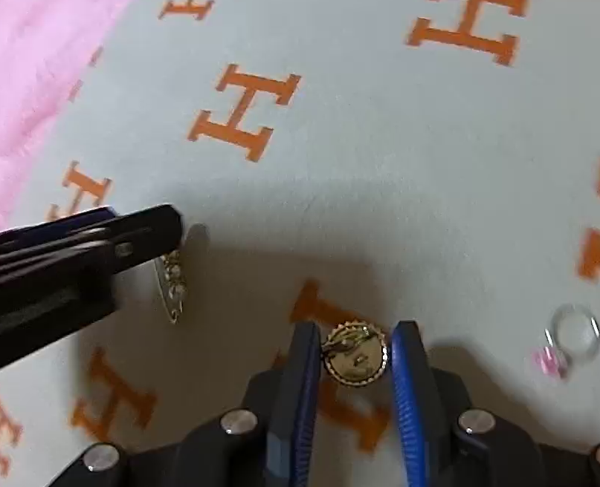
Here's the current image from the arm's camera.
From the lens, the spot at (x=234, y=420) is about 0.08 m away.
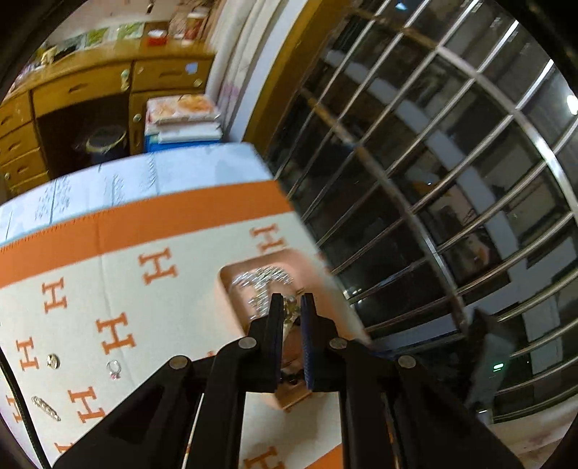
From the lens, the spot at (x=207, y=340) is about 0.24 m away.
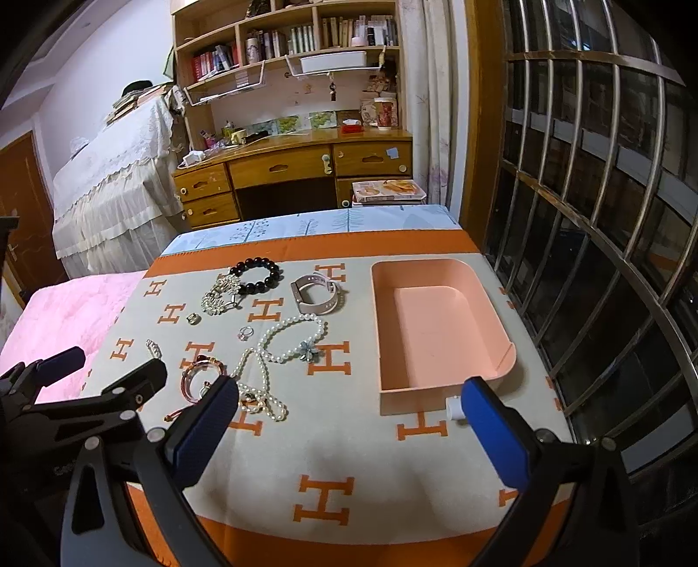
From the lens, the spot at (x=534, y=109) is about 0.46 m away.
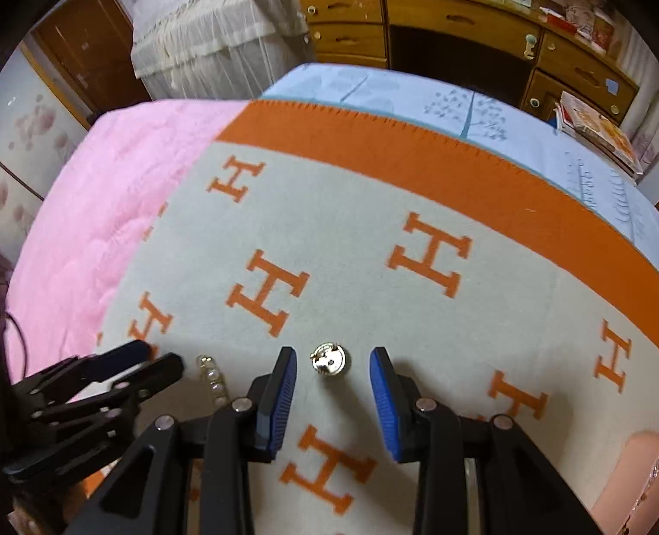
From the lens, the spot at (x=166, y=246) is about 0.20 m away.
